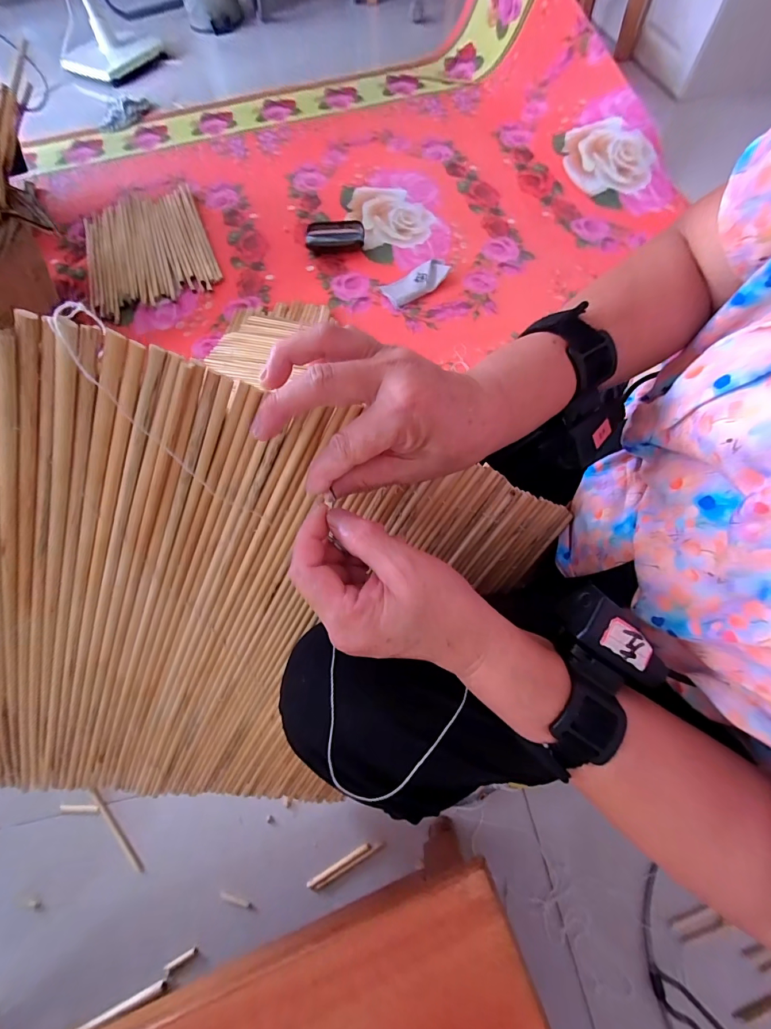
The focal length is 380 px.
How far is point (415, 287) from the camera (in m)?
0.975
